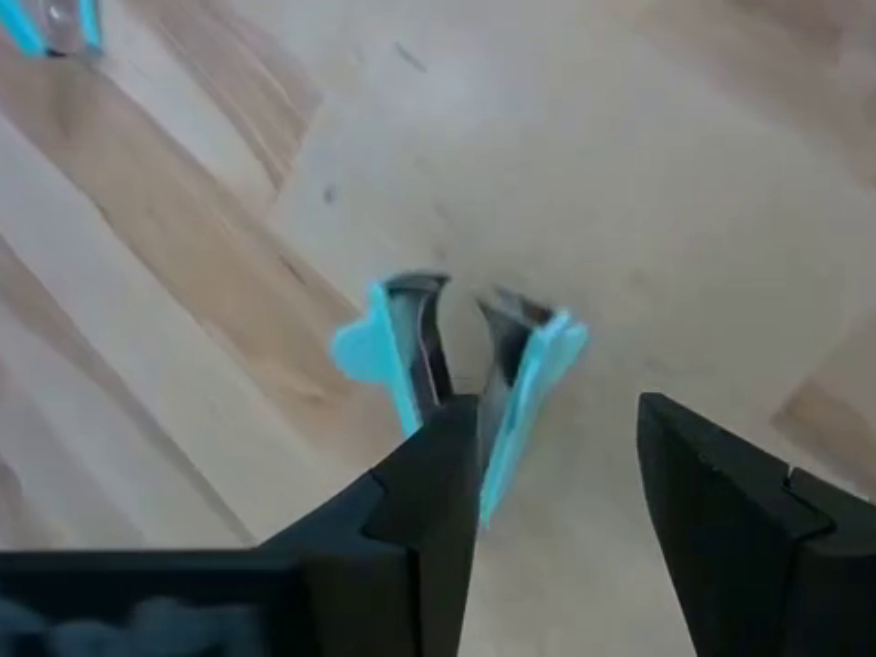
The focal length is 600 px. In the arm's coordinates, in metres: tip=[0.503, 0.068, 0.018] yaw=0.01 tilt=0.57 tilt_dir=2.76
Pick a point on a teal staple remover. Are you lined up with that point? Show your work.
Teal staple remover: at (517, 407)
Where the gripper would land: (614, 400)
Error right in the image: about -0.019 m
Error up in the image: about -0.003 m
Image right, in the arm's axes = (cos(yaw), sin(yaw)) = (cos(0.01), sin(0.01)) = (1.000, 0.010)
Image up, in the arm's axes = (-sin(yaw), cos(yaw)) = (-0.010, 1.000)
Move = error right * image right + error up * image up = -0.019 * (1.000, 0.010) + (-0.003) * (-0.010, 1.000) = (-0.019, -0.003) m
New position = tip + move = (0.503, 0.068) + (-0.019, -0.003) = (0.484, 0.065) m
Length of the move = sqrt((-0.019)^2 + (-0.003)^2) = 0.019 m
Lined up (within 0.02 m)? 0.019 < 0.02, so yes
